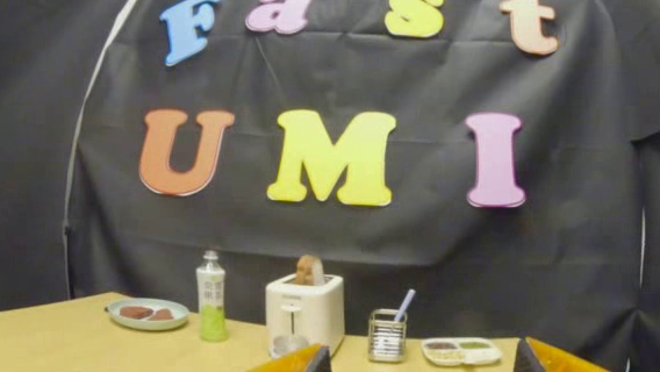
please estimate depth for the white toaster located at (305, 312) Depth: 686 mm.
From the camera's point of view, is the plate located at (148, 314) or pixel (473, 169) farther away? That would be pixel (473, 169).
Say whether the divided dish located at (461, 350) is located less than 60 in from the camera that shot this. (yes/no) yes
